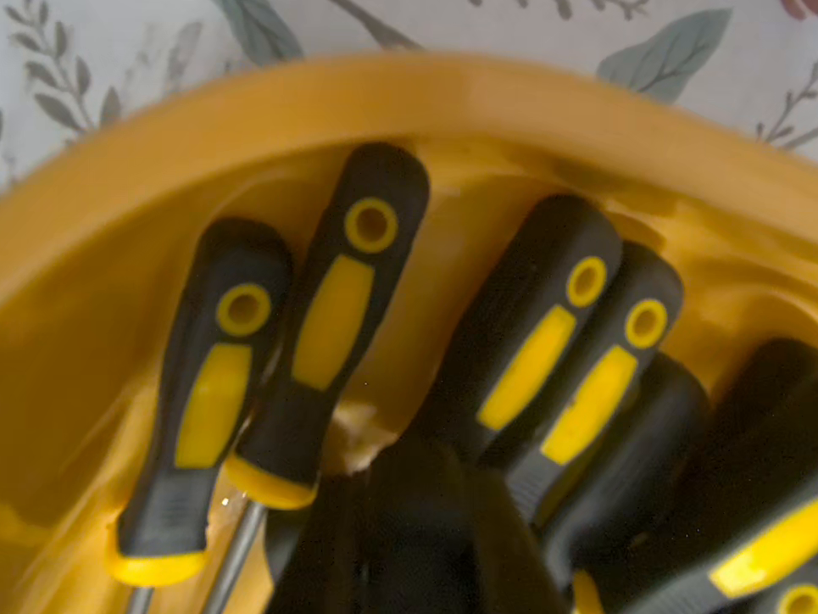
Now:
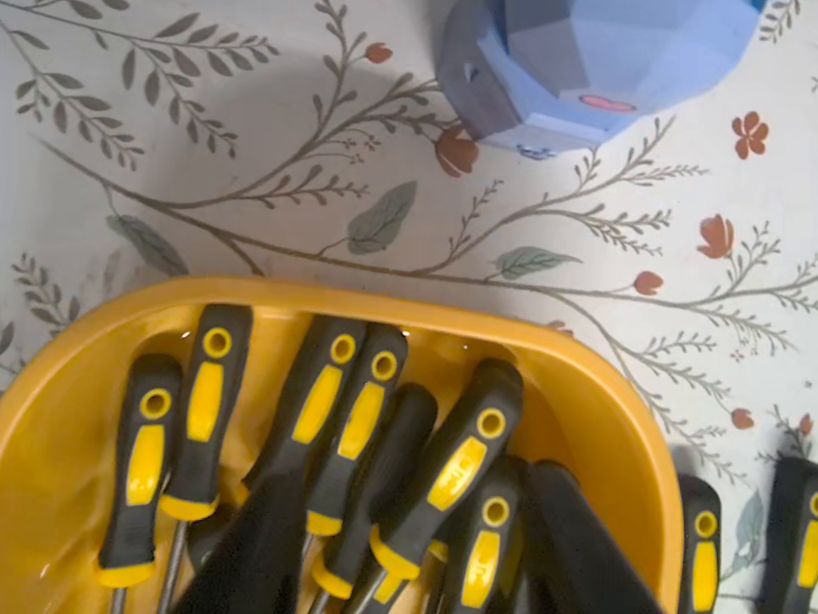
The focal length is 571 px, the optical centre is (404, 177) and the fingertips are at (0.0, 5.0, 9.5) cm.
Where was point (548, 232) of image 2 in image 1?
out of view
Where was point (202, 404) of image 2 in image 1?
[326, 327]
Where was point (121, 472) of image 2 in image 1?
[169, 411]
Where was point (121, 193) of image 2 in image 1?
out of view
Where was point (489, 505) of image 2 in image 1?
[794, 594]
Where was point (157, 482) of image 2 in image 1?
[227, 436]
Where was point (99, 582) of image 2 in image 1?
[113, 571]
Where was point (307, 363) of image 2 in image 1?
[523, 292]
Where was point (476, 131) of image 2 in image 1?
out of view
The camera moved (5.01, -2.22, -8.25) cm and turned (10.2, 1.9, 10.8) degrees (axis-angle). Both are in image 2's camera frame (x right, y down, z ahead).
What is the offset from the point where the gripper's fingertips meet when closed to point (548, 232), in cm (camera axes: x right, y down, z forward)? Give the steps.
Match in image 1: out of view, so can't triangulate
Estimated depth ≈ 20.6 cm
Right of the camera = (x - centre x) · depth / focal length = (548 - 404) · 20.6 / 571 = 5.2 cm
Down from the camera = (y - centre y) · depth / focal length = (232 - 177) · 20.6 / 571 = 2.0 cm
Offset = (right, down, depth) - fingertips = (5.2, 2.0, 20.6) - (0.0, 5.0, 9.5) = (5.2, -3.0, 11.1) cm
Would closing now pinch that exact spot? no
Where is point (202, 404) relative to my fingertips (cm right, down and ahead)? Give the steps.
Match in image 1: (326, 327)
Lens distortion: small
Corrected for the turn = (326, 327) rotated by (-10.2, -1.9, -10.8) degrees = (342, 458)
Shift in x = 342 - 202 = 140 px
Pixels from centre = 342 - 404 = -62 px
Depth = (focal length · move right - pixels from centre · move ahead) / shift = (571 · 5.01 - (-62) · (-8.25)) / 140 = (2860.71 - 511.5) / 140 = 2349.21 / 140 = 16.8 cm
Right of the camera ≈ -6.0 cm
Down from the camera ≈ 6.2 cm
Offset = (right, down, depth) - fingertips = (-6.0, 6.2, 16.8) - (0.0, 5.0, 9.5) = (-6.0, 1.2, 7.3) cm
Would closing now pinch that exact spot? no
